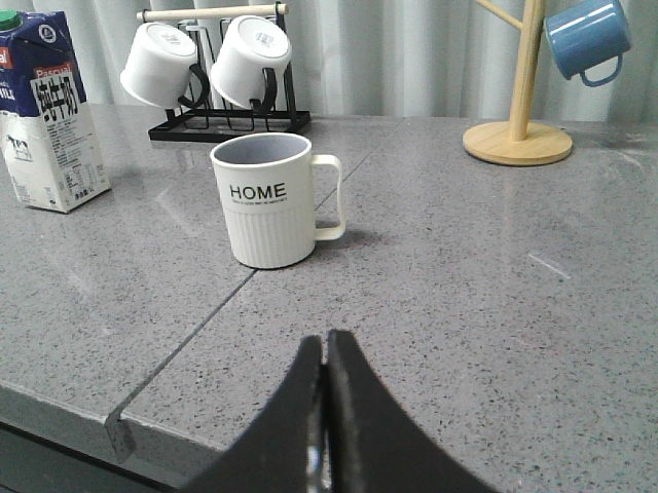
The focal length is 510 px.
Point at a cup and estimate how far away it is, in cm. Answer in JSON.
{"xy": [263, 169], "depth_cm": 38.4}
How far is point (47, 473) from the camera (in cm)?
33.9
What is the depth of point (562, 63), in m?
0.542
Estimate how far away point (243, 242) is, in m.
0.427
